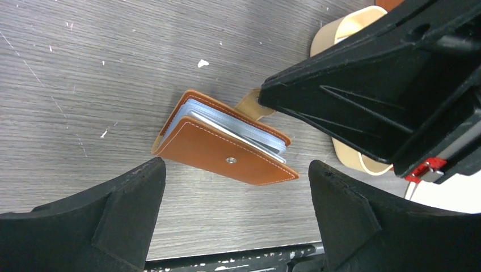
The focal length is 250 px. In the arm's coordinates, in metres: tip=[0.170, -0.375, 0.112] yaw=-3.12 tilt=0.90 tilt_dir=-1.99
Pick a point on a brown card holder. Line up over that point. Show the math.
Brown card holder: pixel (197, 145)
Going straight down, the gripper lands at: (212, 157)
Error right in the picture ≈ -0.012 m
Error up in the picture ≈ 0.009 m
Picture right, in the arm's axes = (cos(yaw), sin(yaw)) = (cos(-3.12), sin(-3.12)) = (-1.000, -0.022)
Picture up, in the arm's axes = (-sin(yaw), cos(yaw)) = (0.022, -1.000)
Move = error right · picture right + error up · picture up = -0.012 · (-1.000, -0.022) + 0.009 · (0.022, -1.000) = (0.012, -0.009) m
Goal = tip + move = (0.170, -0.375) + (0.012, -0.009) = (0.182, -0.384) m
Distance to move = √(0.012² + (-0.009)²) = 0.015 m
Lined up already (within 0.02 m)? 0.015 < 0.02, so yes
